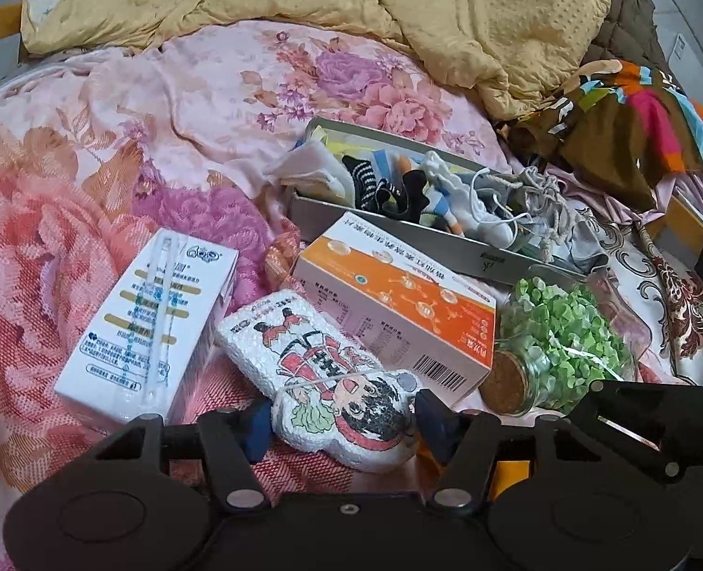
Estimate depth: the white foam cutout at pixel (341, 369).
14.2cm.
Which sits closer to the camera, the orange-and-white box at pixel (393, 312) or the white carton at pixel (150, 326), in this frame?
The white carton.
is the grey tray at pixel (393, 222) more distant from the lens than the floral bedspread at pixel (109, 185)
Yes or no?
Yes.
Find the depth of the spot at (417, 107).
53.3cm.
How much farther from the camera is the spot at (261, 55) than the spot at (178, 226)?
23.2cm.
